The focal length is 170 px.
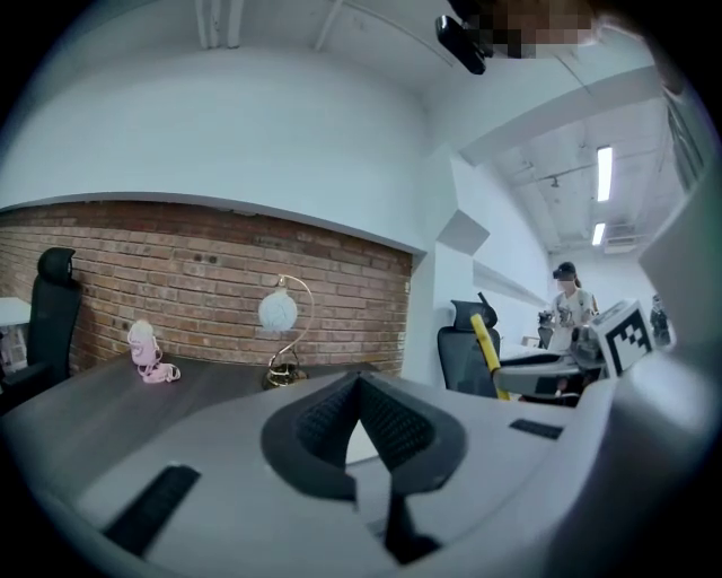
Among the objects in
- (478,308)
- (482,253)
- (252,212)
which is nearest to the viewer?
(252,212)

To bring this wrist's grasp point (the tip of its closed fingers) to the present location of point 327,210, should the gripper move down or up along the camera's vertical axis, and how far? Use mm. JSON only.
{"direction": "up", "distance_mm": 391}

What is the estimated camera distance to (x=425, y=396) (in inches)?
2.81

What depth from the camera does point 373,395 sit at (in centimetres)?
8.7

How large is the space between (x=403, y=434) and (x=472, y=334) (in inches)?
37.27

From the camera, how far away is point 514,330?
79.28 inches

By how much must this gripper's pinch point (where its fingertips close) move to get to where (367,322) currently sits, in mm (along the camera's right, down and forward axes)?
(28, 129, 800)

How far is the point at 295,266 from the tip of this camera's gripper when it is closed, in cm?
73.4

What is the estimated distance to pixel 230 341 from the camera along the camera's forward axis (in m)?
0.616

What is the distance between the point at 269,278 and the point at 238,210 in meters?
0.345

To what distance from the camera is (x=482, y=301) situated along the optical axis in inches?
50.97

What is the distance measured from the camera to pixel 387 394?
78mm

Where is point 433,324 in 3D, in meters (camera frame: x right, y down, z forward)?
(0.394, 0.193, 0.865)

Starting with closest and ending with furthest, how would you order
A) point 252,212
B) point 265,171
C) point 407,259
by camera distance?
point 265,171 → point 252,212 → point 407,259

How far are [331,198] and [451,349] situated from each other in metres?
0.899

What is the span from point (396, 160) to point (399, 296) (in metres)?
0.839

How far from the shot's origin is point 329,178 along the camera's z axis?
69.7 cm

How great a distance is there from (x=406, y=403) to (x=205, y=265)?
2.853 ft

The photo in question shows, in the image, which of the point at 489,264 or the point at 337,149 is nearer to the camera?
the point at 337,149

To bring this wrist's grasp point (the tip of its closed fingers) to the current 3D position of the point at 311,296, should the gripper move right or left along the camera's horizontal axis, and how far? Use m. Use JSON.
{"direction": "left", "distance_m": 0.237}

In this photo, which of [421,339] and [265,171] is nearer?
[265,171]

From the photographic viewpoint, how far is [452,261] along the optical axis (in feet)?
3.155

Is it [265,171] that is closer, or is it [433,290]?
[265,171]

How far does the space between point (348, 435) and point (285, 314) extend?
1.604ft

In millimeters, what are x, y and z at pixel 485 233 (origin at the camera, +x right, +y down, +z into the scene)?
(797, -355, 915)

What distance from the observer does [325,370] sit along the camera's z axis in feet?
2.388

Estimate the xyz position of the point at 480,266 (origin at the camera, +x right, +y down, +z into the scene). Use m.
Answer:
(0.990, -0.180, 1.239)
